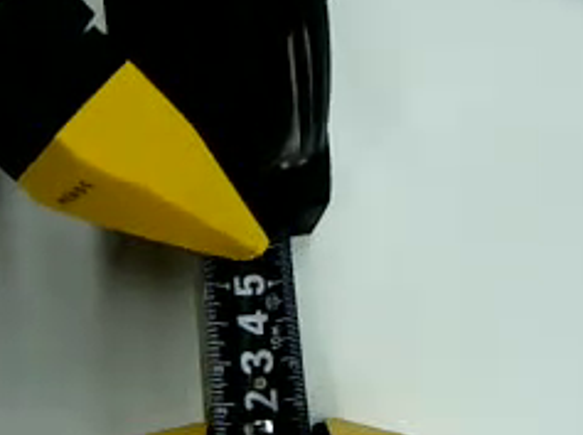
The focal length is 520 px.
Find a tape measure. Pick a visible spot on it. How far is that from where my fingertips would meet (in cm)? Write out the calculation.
Where the fingertips would meet: at (287, 418), depth ≈ 12.5 cm
Tape measure: at (254, 384), depth ≈ 11.5 cm
Ahead = object depth - fingertip depth = 11.5 - 12.5 = -1.0 cm
Right of the fingertips ≈ -0.8 cm
Down from the fingertips ≈ -1.4 cm
Straight-line distance = √(ahead² + right² + down²) = √((-1.0)² + (-0.8)² + (-1.4)²) = 1.9 cm
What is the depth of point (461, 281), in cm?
13.9
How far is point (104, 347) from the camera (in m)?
0.136
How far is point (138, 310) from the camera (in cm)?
14.0
